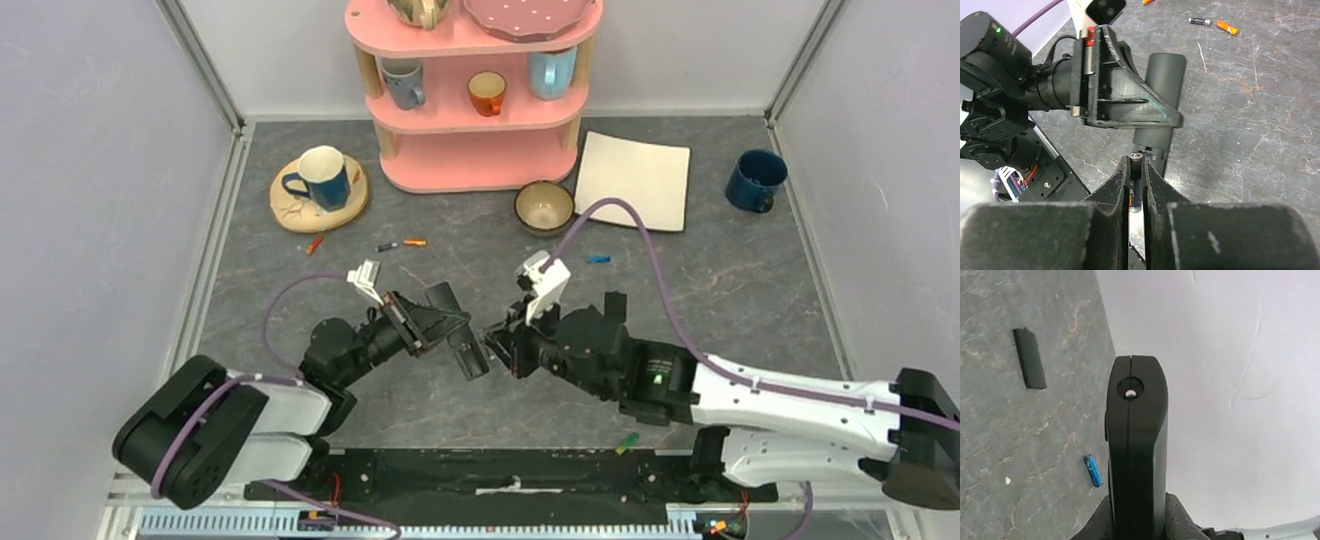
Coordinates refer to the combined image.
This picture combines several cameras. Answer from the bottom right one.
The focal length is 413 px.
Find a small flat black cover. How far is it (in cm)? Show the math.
Location: (1028, 357)
Edges: (1022, 327), (1037, 389)
Span in pixels = sqrt((1037 - 1022)^2 + (389 - 327)^2) = 64 px
True span ≈ 6.0 cm
Distance from the camera = focal length * true span / span in pixels = 413 * 6.0 / 64 = 38.7 cm
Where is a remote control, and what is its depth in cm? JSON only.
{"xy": [1137, 462], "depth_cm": 8.4}
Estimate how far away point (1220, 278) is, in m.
0.73
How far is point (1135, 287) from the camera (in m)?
0.76
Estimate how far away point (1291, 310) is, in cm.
73.1
